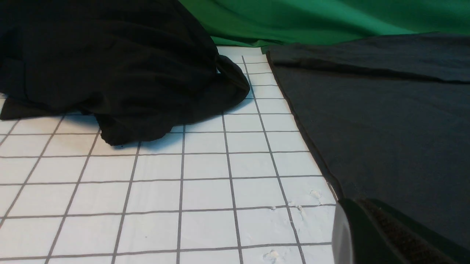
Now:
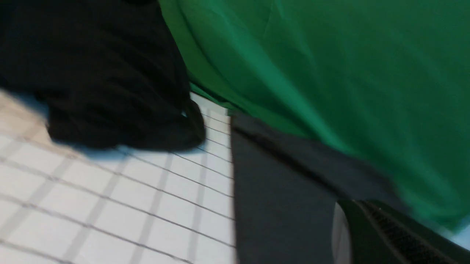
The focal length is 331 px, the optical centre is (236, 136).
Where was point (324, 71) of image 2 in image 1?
out of view
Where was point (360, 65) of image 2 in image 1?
out of view
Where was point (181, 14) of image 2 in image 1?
out of view
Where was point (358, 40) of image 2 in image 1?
out of view
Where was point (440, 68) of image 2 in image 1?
out of view
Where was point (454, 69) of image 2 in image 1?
out of view
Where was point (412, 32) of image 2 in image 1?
out of view
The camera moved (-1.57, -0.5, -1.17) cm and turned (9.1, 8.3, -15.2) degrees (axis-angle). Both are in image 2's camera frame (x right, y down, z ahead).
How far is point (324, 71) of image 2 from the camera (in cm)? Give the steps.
Same point in image 1: out of view, so can't triangulate
Depth by eye ≈ 64.6 cm
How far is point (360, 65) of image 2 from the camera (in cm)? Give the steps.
Same point in image 1: out of view, so can't triangulate
Depth by eye ≈ 64.4 cm
